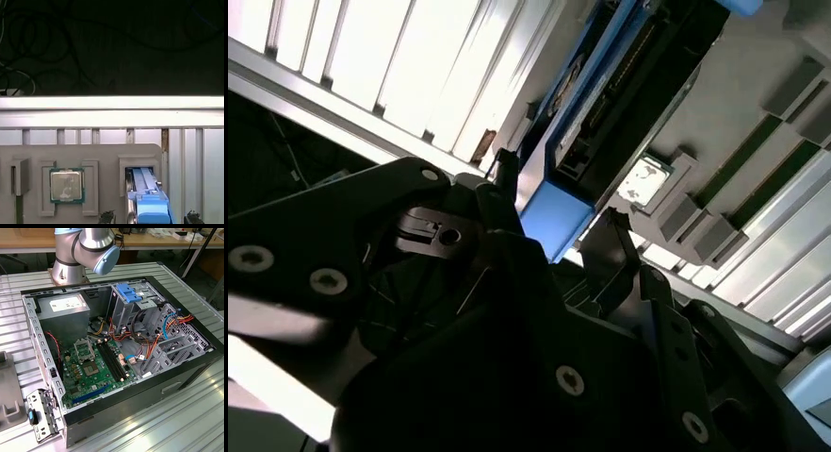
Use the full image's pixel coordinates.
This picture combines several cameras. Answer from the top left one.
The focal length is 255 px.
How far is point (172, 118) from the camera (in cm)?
29.2
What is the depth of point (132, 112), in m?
0.291
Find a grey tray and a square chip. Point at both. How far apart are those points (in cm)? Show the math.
Grey tray: at (6, 153), depth ≈ 27.9 cm
Square chip: at (66, 186), depth ≈ 26.9 cm
Difference in the image plane ≈ 7.6 cm
Depth difference = 27.9 − 26.9 = 1.0 cm
Total distance = √(difference in the image plane² + depth difference²) = √(7.6² + 1.0²) = 7.7 cm
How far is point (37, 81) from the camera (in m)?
1.113
